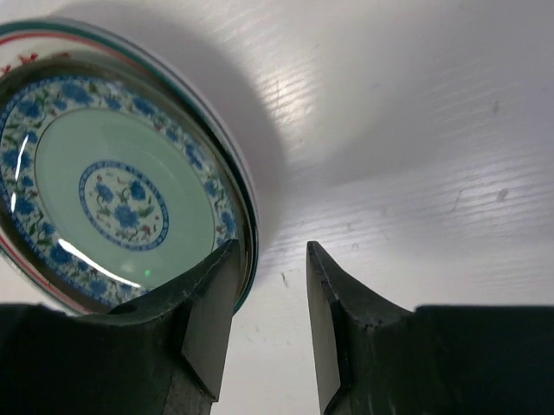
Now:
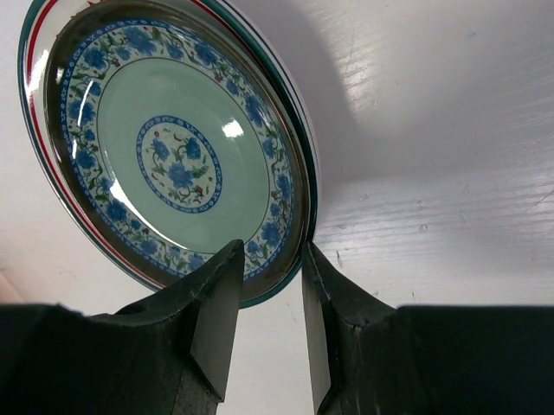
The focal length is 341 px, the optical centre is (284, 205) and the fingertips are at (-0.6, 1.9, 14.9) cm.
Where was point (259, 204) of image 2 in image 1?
[205, 238]
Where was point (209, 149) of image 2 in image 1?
[154, 190]
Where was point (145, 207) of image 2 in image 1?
[92, 248]
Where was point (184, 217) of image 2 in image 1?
[133, 255]
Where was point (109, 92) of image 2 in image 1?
[46, 139]
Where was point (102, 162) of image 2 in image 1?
[42, 208]
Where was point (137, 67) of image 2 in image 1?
[75, 117]
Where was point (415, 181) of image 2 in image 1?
[344, 207]
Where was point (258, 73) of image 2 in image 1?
[194, 124]
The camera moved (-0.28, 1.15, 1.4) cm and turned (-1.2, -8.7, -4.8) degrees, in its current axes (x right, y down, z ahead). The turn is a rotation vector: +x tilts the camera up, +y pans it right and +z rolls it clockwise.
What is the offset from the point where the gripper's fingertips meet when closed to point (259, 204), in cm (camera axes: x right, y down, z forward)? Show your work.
Same point in image 1: (205, 238)
Lens distortion: small
With the camera's turn undone = (205, 238) rotated by (1.2, 8.7, 4.8) degrees = (256, 226)
Disparity in y = 226 - 204 = 22 px
Pixels from centre = 226 - 205 = 21 px
Depth = (focal length * move down - pixels from centre * move ahead) / disparity = (341 * 1.15 - 21 * 1.4) / 22 = (392.15 - 29.4) / 22 = 362.75 / 22 = 16.5 cm
Right of the camera = (x - centre x) * depth / focal length = (259 - 284) * 16.5 / 341 = -1.2 cm
Down from the camera = (y - centre y) * depth / focal length = (204 - 205) * 16.5 / 341 = 0.0 cm
From the fingertips = (right, down, depth) - fingertips = (-1.2, 0.0, 16.5) - (-0.6, 1.9, 14.9) = (-0.6, -1.9, 1.6) cm
Between the fingers? no
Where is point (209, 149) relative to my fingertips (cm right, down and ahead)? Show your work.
Same point in image 1: (154, 190)
Lens distortion: small
With the camera's turn undone = (154, 190) rotated by (1.2, 8.7, 4.8) degrees = (212, 175)
Disparity in y = 175 - 149 = 26 px
Pixels from centre = 175 - 205 = -30 px
Depth = (focal length * move down - pixels from centre * move ahead) / disparity = (341 * 1.15 - (-30) * 1.4) / 26 = (392.15 - (-42)) / 26 = 434.15 / 26 = 16.7 cm
Right of the camera = (x - centre x) * depth / focal length = (209 - 284) * 16.7 / 341 = -3.7 cm
Down from the camera = (y - centre y) * depth / focal length = (149 - 205) * 16.7 / 341 = -2.7 cm
From the fingertips = (right, down, depth) - fingertips = (-3.7, -2.7, 16.7) - (-0.6, 1.9, 14.9) = (-3.1, -4.6, 1.8) cm
Between the fingers? no
